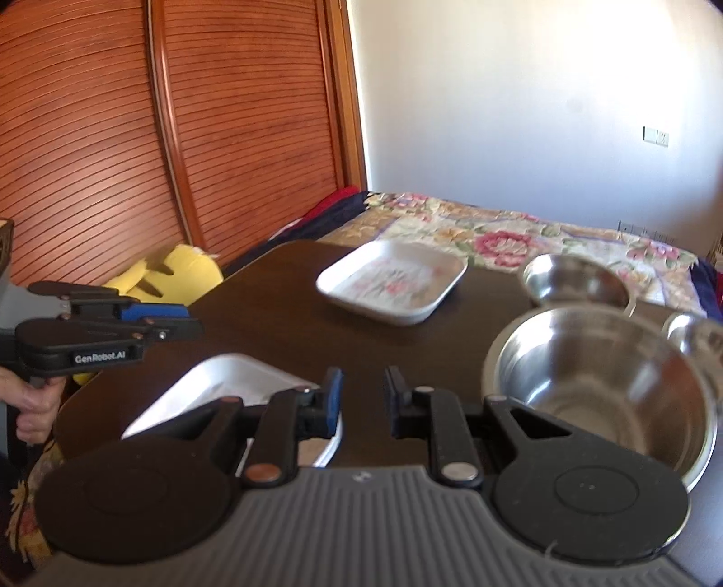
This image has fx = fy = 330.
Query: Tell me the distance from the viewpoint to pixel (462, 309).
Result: I'd say 33 centimetres.
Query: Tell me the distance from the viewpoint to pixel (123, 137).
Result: I'd say 59 centimetres.
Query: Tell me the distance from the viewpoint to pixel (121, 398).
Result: I'd say 26 centimetres.
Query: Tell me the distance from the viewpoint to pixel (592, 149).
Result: I'd say 141 centimetres.
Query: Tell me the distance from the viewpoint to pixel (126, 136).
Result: I'd say 60 centimetres.
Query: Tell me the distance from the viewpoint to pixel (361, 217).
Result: I'd say 122 centimetres.
